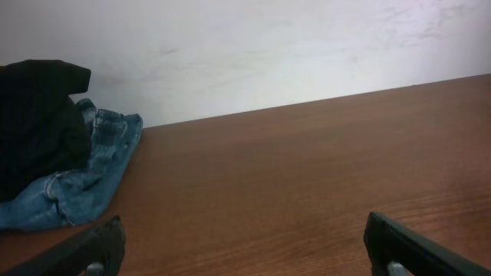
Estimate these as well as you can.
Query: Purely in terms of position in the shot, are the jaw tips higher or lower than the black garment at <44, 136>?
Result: The jaw tips are lower in the shot.
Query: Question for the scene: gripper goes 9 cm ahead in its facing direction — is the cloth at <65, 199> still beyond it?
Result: Yes.
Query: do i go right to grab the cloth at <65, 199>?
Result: No.
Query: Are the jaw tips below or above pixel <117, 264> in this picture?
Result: The jaw tips appear above pixel <117, 264> in the picture.
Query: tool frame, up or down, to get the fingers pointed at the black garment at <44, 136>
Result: Go down.
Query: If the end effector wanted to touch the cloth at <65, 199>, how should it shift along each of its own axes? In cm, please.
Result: It's 23.3 cm left, 13.8 cm down and 17.9 cm forward.
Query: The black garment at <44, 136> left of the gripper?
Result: Yes.
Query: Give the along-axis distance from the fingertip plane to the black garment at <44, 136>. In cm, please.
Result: I'd say 23.9 cm.
